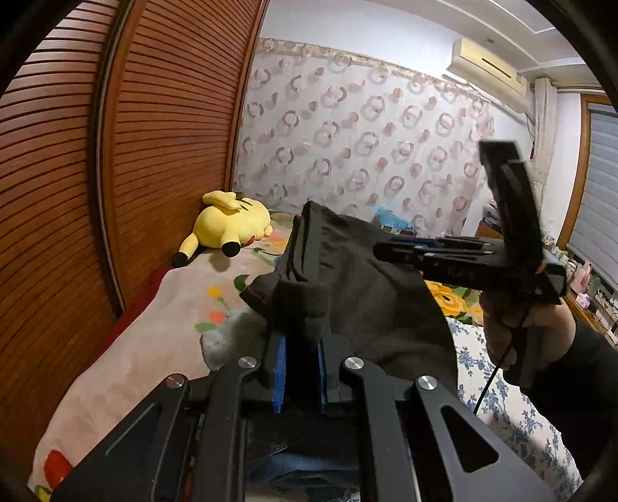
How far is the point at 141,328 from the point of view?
511 mm

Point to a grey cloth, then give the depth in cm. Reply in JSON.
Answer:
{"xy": [228, 339], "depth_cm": 12.4}

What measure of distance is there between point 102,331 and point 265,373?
2.208 feet

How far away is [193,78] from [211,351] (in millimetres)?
822

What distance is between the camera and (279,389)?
0.069 metres

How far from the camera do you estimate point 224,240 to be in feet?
2.446

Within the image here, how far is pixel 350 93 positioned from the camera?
1584 mm

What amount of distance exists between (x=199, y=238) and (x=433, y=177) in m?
1.905

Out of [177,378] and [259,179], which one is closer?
[177,378]

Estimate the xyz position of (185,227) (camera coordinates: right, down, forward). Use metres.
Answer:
(-0.435, -0.122, 0.812)

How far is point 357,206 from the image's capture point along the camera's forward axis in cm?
201.0

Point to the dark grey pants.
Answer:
[367, 292]

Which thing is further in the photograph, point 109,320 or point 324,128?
point 324,128

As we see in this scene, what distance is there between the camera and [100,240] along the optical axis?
0.436 m

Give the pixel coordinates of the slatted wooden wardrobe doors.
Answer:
(77, 173)

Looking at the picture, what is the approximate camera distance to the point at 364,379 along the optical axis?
6.7cm

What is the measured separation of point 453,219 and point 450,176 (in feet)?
1.318

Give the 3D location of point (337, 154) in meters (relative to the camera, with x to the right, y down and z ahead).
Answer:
(0.285, -0.878, 1.840)

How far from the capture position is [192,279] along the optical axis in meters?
0.678
